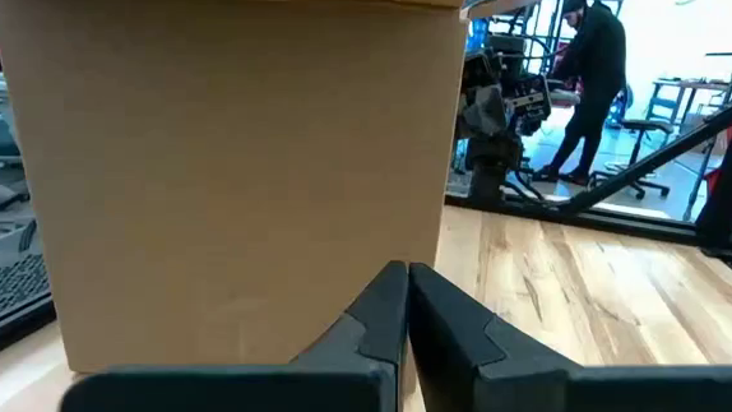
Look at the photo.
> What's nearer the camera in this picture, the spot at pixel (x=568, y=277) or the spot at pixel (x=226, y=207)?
the spot at pixel (x=226, y=207)
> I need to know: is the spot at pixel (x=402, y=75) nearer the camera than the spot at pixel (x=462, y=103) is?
yep
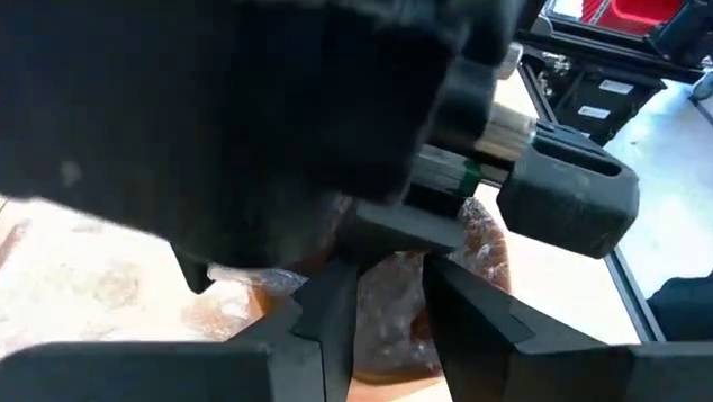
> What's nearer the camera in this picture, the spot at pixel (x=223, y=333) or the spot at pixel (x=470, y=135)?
the spot at pixel (x=470, y=135)
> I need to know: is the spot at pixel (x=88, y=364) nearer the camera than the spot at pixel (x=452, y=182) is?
yep
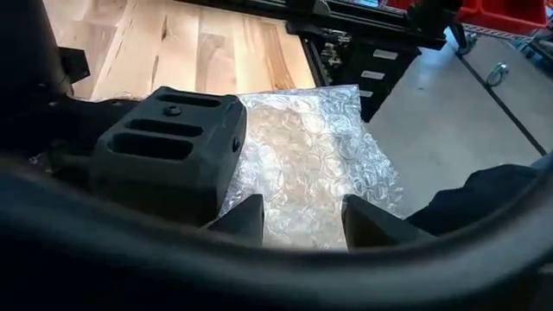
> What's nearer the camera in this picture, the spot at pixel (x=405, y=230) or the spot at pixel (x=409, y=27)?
the spot at pixel (x=405, y=230)
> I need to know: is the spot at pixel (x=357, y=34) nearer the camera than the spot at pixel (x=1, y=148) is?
nope
